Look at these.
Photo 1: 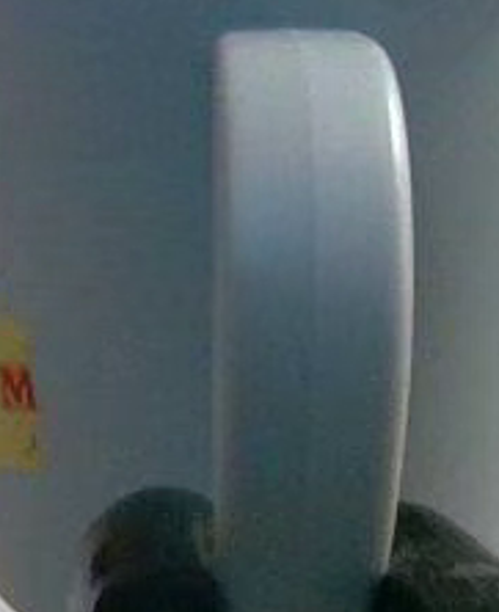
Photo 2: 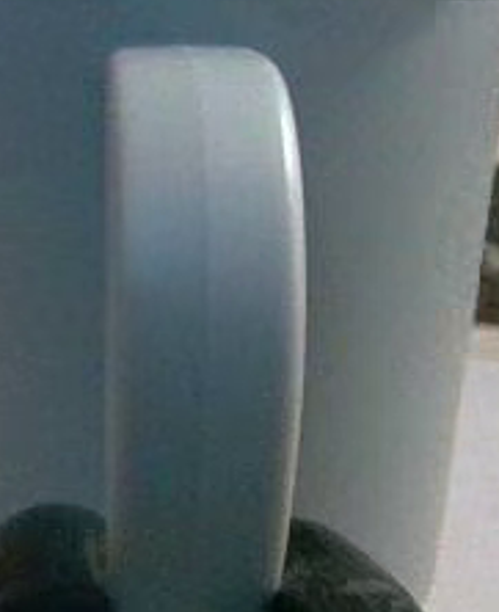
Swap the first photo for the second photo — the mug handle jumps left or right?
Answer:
left
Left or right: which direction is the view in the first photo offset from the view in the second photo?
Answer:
left
